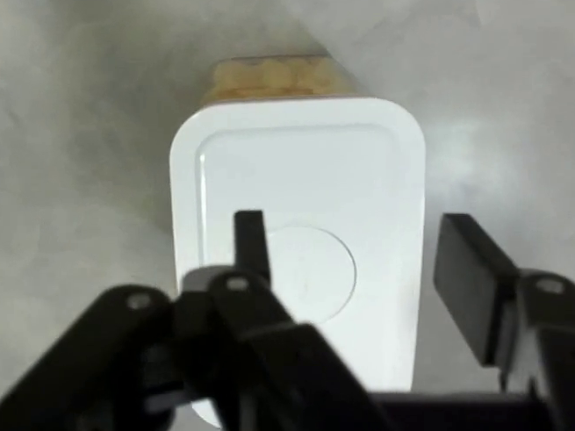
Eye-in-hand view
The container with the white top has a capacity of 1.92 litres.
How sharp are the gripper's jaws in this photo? Blurry and out of focus
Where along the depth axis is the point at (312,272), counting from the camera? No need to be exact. 11 inches.
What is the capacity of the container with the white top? Its capacity is 1.92 litres.
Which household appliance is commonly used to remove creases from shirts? An iron
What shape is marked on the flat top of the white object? Circle
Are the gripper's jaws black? Yes, the gripper's jaws are black.
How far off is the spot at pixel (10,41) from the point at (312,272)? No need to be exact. 10 inches.
